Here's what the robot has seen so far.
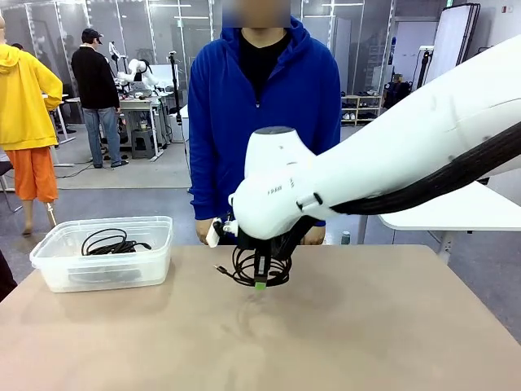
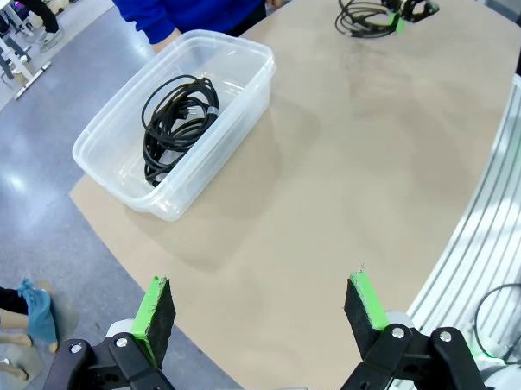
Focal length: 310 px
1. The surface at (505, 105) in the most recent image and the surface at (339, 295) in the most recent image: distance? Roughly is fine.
55cm.
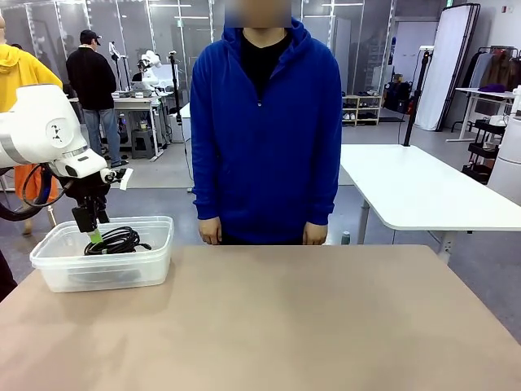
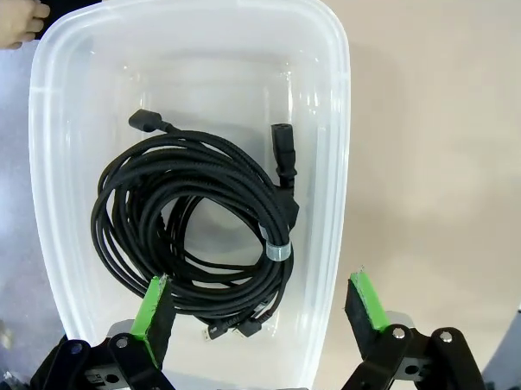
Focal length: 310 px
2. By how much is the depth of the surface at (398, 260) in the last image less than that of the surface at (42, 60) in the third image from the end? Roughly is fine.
220cm.
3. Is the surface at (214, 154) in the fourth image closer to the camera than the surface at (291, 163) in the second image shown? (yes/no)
Yes.
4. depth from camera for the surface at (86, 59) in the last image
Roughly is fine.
20cm.
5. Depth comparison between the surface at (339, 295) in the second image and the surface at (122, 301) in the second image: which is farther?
The surface at (122, 301) in the second image.
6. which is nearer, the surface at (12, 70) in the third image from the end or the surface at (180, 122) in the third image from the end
The surface at (180, 122) in the third image from the end.
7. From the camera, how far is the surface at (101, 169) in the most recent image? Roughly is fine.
26cm.
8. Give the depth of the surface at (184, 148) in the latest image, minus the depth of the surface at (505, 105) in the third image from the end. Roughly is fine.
-32cm.
